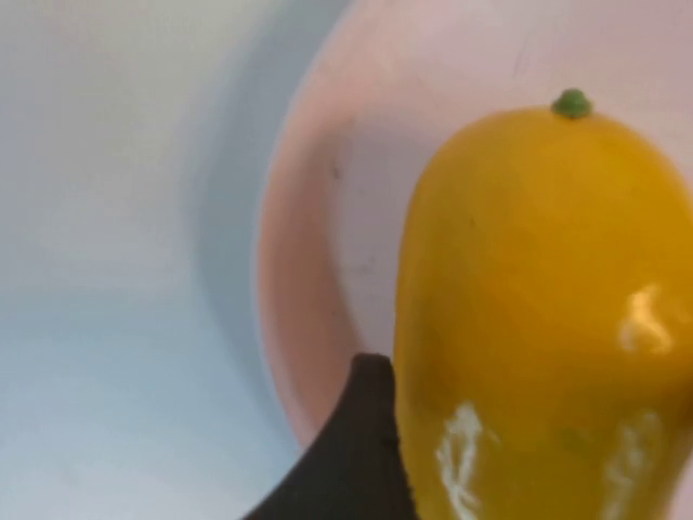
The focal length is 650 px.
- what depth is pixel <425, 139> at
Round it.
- 0.16 metres
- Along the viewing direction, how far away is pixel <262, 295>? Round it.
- 0.17 metres
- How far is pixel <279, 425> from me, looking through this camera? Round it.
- 0.20 metres
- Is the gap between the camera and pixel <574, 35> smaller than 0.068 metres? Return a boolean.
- False
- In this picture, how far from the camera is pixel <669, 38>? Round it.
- 0.14 metres
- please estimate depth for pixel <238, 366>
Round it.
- 0.20 metres
